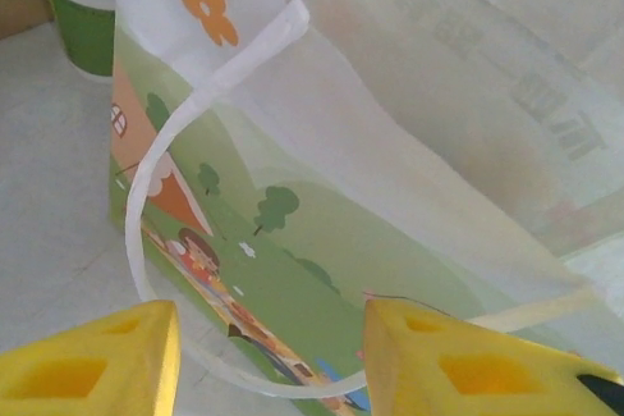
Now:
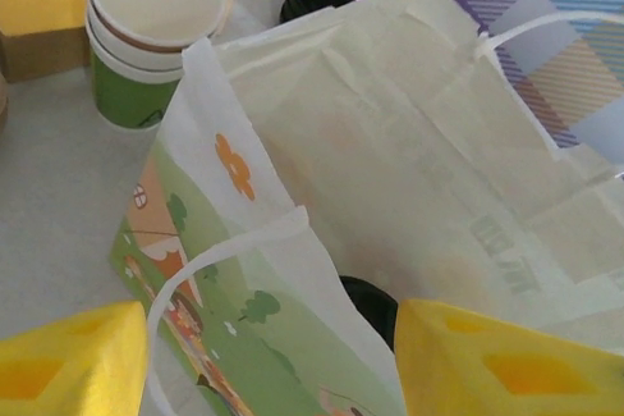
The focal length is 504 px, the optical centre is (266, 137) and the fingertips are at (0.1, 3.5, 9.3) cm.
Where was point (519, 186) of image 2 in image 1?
[566, 21]
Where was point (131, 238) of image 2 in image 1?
[123, 181]
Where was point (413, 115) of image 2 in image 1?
out of view
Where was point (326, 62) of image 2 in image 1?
out of view
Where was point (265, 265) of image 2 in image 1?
[269, 145]
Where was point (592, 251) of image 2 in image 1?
out of view
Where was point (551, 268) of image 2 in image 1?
[618, 115]
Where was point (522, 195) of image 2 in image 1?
[571, 32]
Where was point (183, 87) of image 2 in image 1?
out of view
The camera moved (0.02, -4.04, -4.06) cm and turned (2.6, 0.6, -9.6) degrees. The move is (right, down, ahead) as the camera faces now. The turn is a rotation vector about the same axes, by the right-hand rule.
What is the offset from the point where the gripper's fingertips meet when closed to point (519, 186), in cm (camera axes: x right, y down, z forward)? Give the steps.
Match in image 1: (566, 21)
Lens distortion: small
Without the rotation = (566, 21) rotated by (-2.6, -0.6, 9.6) degrees = (570, 96)
Parallax in y = 96 - 186 = -90 px
Pixels from centre = 96 - 137 = -41 px
Depth = (focal length · move down - pixels from centre · move ahead) / parallax = (504 · (-4.04) - (-41) · (-4.06)) / (-90) = (-2036.16 - 166.46) / (-90) = -2202.62 / (-90) = 24.5 cm
Right of the camera ≈ 12.4 cm
Down from the camera ≈ 2.4 cm
Offset = (right, down, depth) - fingertips = (12.4, 2.4, 24.5) - (0.1, 3.5, 9.3) = (12.3, -1.1, 15.2) cm
Is that point where the fingertips would close? no
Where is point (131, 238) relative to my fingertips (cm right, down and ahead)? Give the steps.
Match in image 1: (123, 181)
Lens distortion: small
Without the rotation = (123, 181) rotated by (-2.6, -0.6, 9.6) degrees = (109, 179)
Parallax in y = 179 - 238 = -59 px
Pixels from centre = 179 - 137 = 42 px
Depth = (focal length · move down - pixels from centre · move ahead) / parallax = (504 · (-4.04) - 42 · (-4.06)) / (-59) = (-2036.16 - (-170.52)) / (-59) = -1865.64 / (-59) = 31.6 cm
Right of the camera = (x - centre x) · depth / focal length = (131 - 266) · 31.6 / 504 = -8.5 cm
Down from the camera = (y - centre y) · depth / focal length = (238 - 137) · 31.6 / 504 = 6.3 cm
Offset = (right, down, depth) - fingertips = (-8.5, 6.3, 31.6) - (0.1, 3.5, 9.3) = (-8.6, 2.8, 22.3) cm
Is that point where the fingertips would close? no
